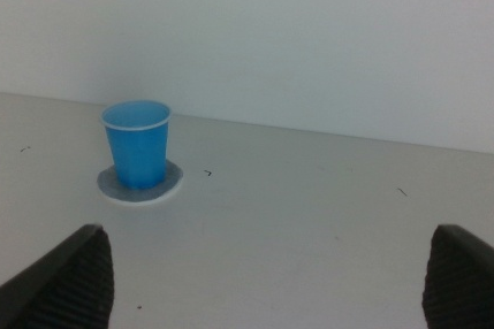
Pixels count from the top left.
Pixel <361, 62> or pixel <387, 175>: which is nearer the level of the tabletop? pixel <387, 175>
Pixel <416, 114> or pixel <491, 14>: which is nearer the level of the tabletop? pixel <416, 114>
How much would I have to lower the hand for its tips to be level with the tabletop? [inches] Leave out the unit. 8.8
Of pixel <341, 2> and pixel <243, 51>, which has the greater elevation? pixel <341, 2>
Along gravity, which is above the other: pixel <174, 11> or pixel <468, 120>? pixel <174, 11>
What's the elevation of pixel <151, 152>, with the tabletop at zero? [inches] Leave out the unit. 1.7
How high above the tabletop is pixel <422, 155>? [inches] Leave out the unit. 0.0
